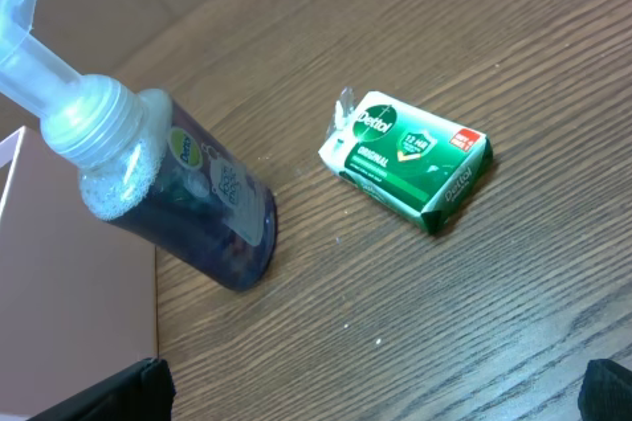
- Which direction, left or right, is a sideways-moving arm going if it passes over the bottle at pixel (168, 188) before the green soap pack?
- Right.
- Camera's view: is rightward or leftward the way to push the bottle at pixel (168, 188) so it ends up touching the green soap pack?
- Rightward.
